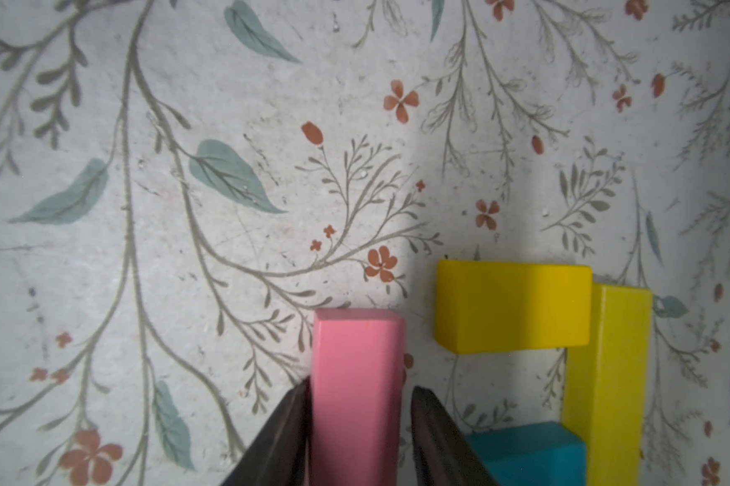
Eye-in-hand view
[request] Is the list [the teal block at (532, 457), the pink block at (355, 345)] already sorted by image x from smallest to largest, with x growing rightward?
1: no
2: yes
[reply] 1
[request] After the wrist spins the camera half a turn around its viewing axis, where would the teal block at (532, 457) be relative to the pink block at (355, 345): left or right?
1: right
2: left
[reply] 2
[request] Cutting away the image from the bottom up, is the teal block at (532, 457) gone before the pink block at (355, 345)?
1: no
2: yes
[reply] 2
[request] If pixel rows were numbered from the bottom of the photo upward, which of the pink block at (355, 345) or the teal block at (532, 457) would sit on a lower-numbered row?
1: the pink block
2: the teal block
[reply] 2
